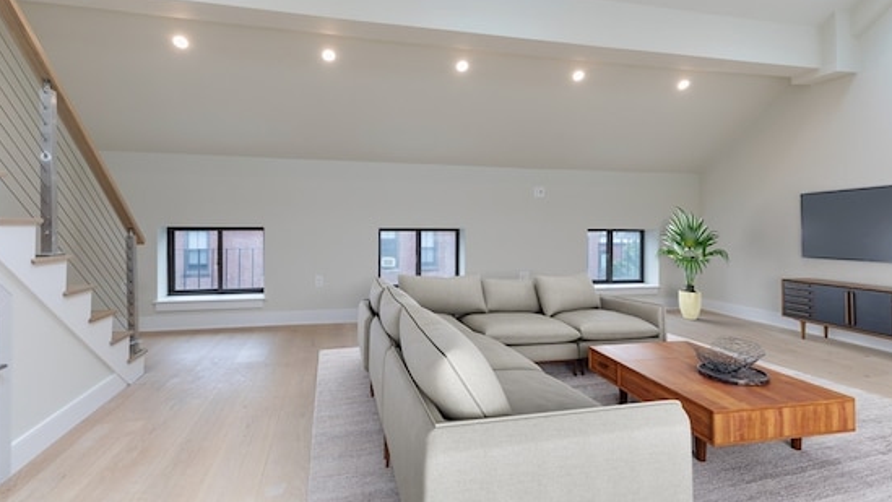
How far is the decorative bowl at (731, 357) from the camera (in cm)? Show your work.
Edge pixels: (698, 353), (765, 353)
Real size ≈ 37.1 cm
Apparent size = 765 − 698 = 67 px
Focal length ≈ 420 px
Depth = focal length × real size ÷ apparent size = 420 × 37.1 ÷ 67 = 232.6 cm
